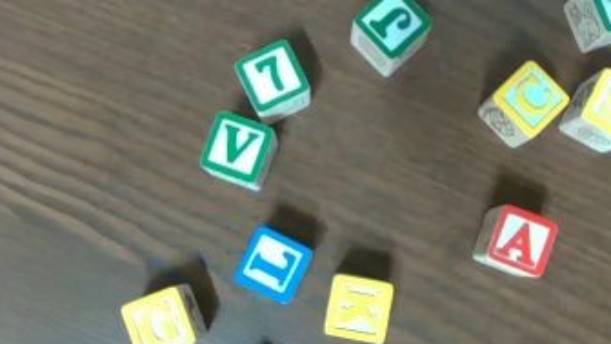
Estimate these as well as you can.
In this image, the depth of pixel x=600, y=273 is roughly 316 millimeters.
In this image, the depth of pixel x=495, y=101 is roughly 302 millimeters.
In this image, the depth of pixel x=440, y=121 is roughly 331 millimeters.
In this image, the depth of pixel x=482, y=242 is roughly 309 millimeters.
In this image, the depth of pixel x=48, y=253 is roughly 325 millimeters.
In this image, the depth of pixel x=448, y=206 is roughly 324 millimeters.
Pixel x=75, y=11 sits 346 millimeters from the camera.
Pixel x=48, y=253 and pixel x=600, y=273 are 305 millimeters apart.
